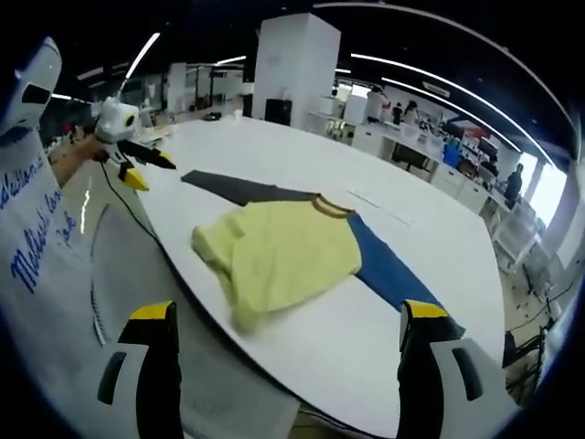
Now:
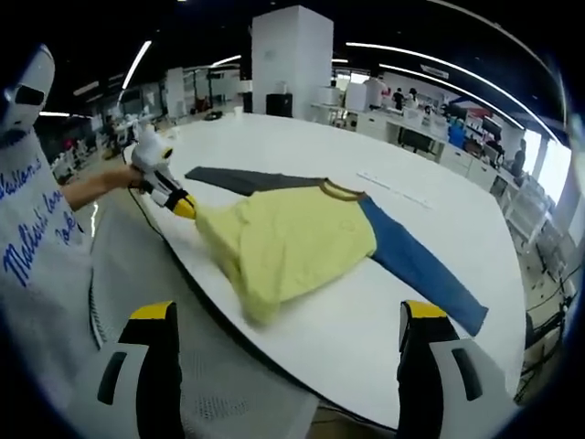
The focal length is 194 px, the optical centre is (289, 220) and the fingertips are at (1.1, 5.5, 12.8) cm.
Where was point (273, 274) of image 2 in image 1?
[262, 284]
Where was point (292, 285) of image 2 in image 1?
[280, 297]
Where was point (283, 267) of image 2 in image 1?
[273, 278]
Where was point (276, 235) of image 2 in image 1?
[268, 246]
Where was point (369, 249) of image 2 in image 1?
[354, 266]
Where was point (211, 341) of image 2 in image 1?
[201, 344]
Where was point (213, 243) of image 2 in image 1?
[207, 251]
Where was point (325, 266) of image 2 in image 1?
[312, 280]
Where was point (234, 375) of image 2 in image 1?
[222, 377]
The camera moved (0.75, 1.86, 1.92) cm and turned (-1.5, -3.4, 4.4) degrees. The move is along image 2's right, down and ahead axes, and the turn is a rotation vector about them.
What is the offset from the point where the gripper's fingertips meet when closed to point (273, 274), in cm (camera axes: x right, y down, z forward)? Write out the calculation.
Match in image 1: (262, 284)
Lens distortion: small
With the camera's turn undone = (262, 284) rotated by (1.5, 3.4, -4.4) degrees = (279, 279)
Parallax in x = 279 − 273 = 6 px, too small to triangulate
Depth by eye ≈ 28.5 cm
Right of the camera ≈ -2.4 cm
Down from the camera ≈ 8.1 cm
From the fingertips = (right, down, depth) − fingertips = (-2.4, 8.1, 28.5) − (1.1, 5.5, 12.8) = (-3.5, 2.6, 15.7) cm
Between the fingers? no
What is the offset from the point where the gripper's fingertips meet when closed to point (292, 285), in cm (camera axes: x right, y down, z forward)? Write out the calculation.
Match in image 1: (280, 297)
Lens distortion: small
With the camera's turn undone = (280, 297) rotated by (1.5, 3.4, -4.4) degrees = (297, 291)
Parallax in y = 291 − 285 = 6 px, too small to triangulate
Depth by eye ≈ 26.4 cm
Right of the camera ≈ 0.5 cm
Down from the camera ≈ 9.2 cm
From the fingertips = (right, down, depth) − fingertips = (0.5, 9.2, 26.4) − (1.1, 5.5, 12.8) = (-0.6, 3.7, 13.6) cm
Between the fingers? no
